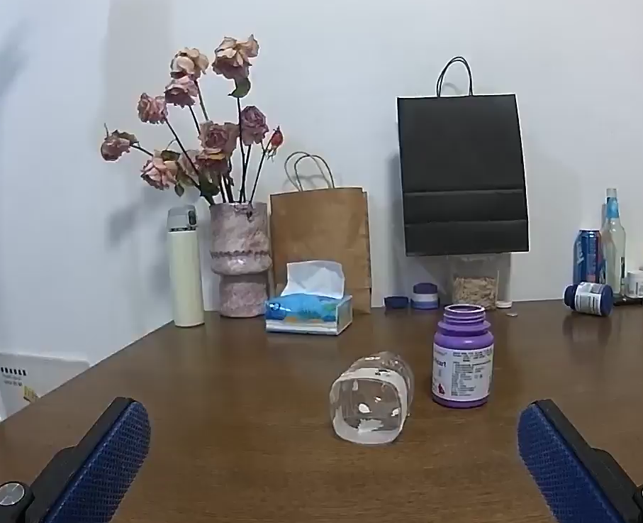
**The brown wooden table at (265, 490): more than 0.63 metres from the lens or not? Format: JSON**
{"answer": false}

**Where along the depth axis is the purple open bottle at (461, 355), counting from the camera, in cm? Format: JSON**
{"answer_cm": 40.1}

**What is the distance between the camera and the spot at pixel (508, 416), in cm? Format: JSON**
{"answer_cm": 37.8}

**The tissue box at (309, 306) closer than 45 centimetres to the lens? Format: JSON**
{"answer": false}

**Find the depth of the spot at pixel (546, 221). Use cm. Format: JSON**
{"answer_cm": 92.3}

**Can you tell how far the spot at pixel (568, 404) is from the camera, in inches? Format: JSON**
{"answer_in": 15.0}

